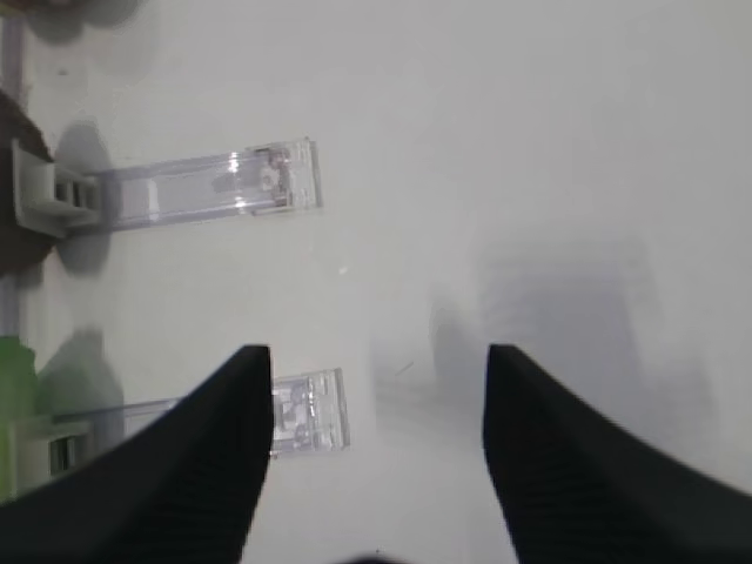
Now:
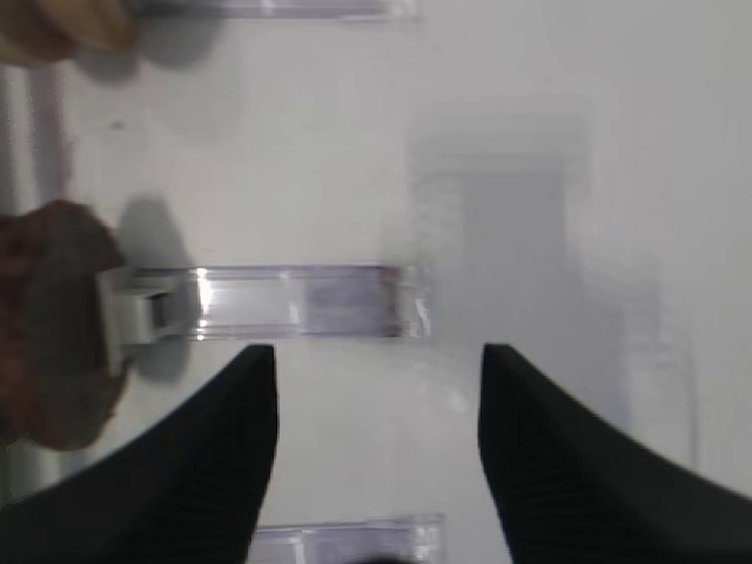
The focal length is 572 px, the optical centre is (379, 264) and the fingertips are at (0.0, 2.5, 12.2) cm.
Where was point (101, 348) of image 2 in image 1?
[11, 201]
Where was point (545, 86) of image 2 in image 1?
out of view
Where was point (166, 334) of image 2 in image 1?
[85, 221]
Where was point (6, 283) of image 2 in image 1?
out of view
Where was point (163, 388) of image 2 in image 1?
[86, 278]
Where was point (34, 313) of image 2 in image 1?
out of view
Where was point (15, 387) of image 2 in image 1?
out of view
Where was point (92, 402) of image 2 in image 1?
[11, 244]
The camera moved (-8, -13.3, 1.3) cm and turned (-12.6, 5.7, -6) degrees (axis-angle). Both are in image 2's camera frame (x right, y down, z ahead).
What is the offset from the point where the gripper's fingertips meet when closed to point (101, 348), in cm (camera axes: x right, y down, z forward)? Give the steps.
Match in image 1: (11, 201)
Lens distortion: small
With the camera's turn undone = (11, 201) rotated by (12.6, -5.7, 6) degrees = (-85, 10)
Shift in y = 10 - 348 = -338 px
Pixels from centre = 10 - 264 = -254 px
Depth = (focal length * move down - pixels from centre * move ahead) / shift = (572 * (-13.3) - (-254) * 1.3) / (-338) = (-7607.6 - (-330.2)) / (-338) = -7277.4 / (-338) = 21.5 cm
Right of the camera ≈ -10.3 cm
Down from the camera ≈ 3.1 cm
From the fingertips = (right, down, depth) - fingertips = (-10.3, 3.1, 21.5) - (0.0, 2.5, 12.2) = (-10.3, 0.6, 9.3) cm
Between the fingers? no
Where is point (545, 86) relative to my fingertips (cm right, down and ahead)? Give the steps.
Match in image 1: out of view, so can't triangulate
Depth ≈ 26.9 cm
Right of the camera = (x - centre x) * depth / focal length = (545 - 379) * 26.9 / 572 = 7.8 cm
Down from the camera = (y - centre y) * depth / focal length = (86 - 264) * 26.9 / 572 = -8.4 cm
From the fingertips = (right, down, depth) - fingertips = (7.8, -8.4, 26.9) - (0.0, 2.5, 12.2) = (7.8, -10.9, 14.7) cm
Between the fingers? no
